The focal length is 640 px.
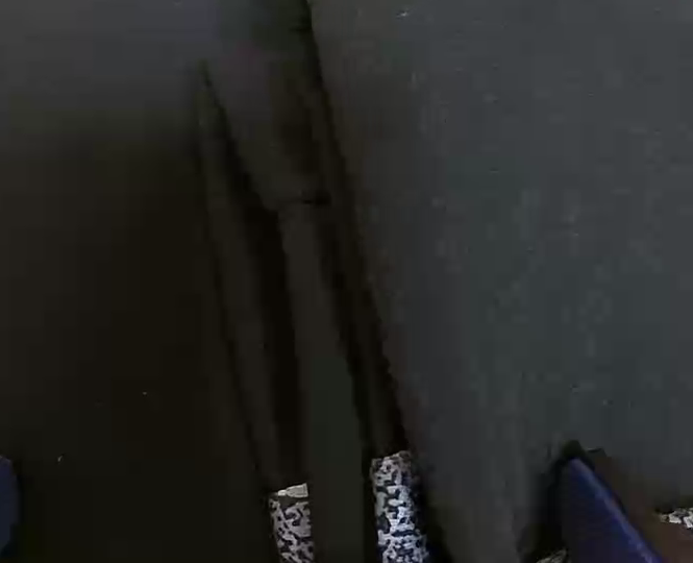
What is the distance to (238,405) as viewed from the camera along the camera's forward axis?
106 millimetres

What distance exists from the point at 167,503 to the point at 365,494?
0.03 meters

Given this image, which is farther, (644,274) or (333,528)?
(644,274)

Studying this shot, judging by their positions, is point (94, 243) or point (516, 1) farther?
point (516, 1)

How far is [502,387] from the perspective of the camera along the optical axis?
0.12 metres

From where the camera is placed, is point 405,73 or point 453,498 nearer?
point 453,498

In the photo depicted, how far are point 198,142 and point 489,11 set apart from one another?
0.233 ft

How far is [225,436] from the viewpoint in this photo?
105mm

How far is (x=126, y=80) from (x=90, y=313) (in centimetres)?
4.9

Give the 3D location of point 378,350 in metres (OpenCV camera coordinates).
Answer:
(0.006, 0.012, 0.114)

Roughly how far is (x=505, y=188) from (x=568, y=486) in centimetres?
5.8

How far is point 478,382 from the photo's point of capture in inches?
4.45

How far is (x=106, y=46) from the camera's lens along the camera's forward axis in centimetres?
12.3

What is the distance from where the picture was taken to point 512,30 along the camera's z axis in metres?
0.13

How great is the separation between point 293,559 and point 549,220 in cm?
8.0

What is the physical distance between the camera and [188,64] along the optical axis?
123 millimetres

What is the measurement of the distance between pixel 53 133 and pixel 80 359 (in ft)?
0.15

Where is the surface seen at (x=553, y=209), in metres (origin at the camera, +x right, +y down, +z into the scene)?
(0.042, -0.014, 0.126)

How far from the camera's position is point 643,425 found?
0.395 ft

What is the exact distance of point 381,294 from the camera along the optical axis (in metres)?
0.12

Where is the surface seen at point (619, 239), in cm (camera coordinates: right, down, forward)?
(5.8, -0.9, 12.8)
